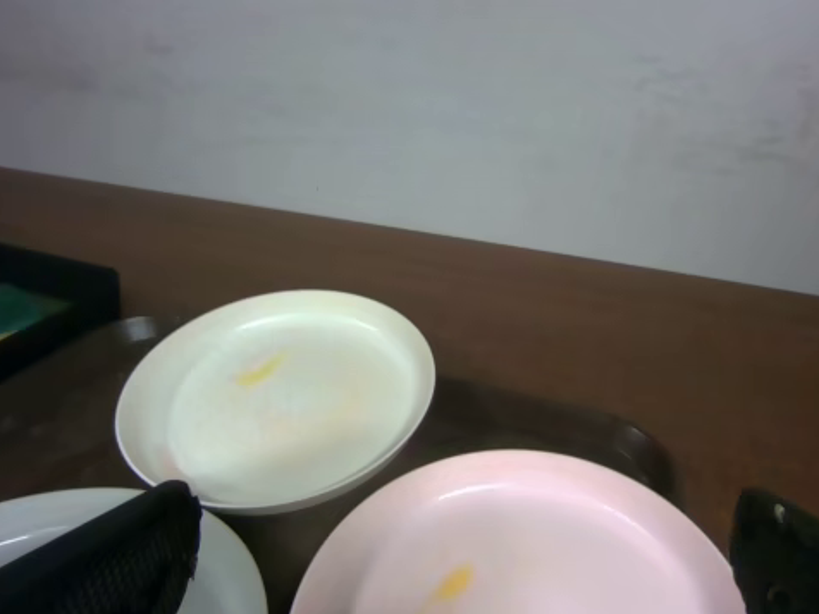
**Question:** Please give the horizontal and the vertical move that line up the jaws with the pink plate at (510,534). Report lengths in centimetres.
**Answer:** It needs 2.4 cm right and 15.4 cm down.

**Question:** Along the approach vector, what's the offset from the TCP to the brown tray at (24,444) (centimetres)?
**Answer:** Still 19.0 cm.

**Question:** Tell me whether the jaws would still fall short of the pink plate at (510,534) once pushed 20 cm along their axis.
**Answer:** Nope

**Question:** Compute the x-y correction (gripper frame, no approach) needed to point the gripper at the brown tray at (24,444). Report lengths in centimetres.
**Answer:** The sideways and vertical offset from the gripper's axis to the brown tray at (24,444) is 25.9 cm left and 13.8 cm down.

